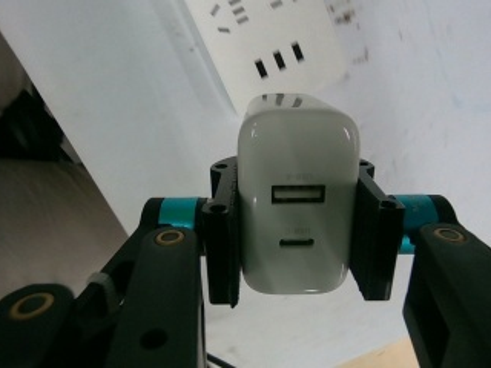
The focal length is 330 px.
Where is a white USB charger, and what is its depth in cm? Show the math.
Location: (298, 204)
Edges: (240, 193), (355, 193)
Apparent size = 355 - 240 = 115 px
Actual size ~ 3.2 cm
Distance = focal length * actual size / apparent size = 330 * 3.2 / 115 = 9.2 cm
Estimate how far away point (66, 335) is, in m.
0.054
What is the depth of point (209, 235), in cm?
8.3
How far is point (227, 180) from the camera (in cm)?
10.0
